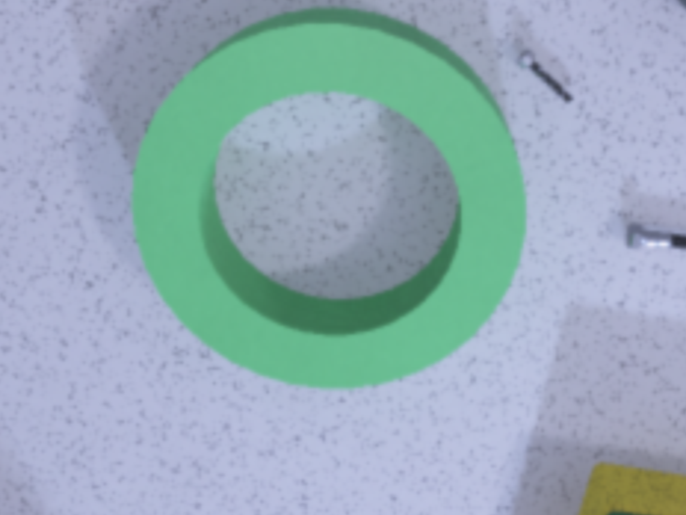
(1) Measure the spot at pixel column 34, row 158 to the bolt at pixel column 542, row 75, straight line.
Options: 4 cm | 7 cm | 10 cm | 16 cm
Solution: 16 cm
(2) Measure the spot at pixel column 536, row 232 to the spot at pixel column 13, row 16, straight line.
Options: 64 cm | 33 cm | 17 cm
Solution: 17 cm
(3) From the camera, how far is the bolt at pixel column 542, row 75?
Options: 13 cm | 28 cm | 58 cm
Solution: 28 cm
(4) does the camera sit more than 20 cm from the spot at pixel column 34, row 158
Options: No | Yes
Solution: Yes
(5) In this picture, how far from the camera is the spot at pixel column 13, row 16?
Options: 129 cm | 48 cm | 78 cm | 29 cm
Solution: 29 cm
